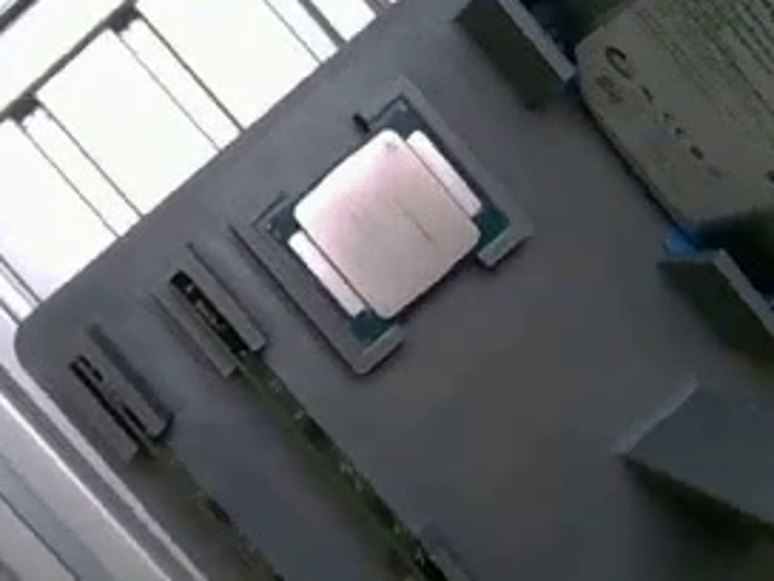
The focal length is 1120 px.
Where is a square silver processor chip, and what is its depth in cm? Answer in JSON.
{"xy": [388, 226], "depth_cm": 31.2}
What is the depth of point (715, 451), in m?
0.283
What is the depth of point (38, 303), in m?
0.337
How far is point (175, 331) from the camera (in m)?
0.327
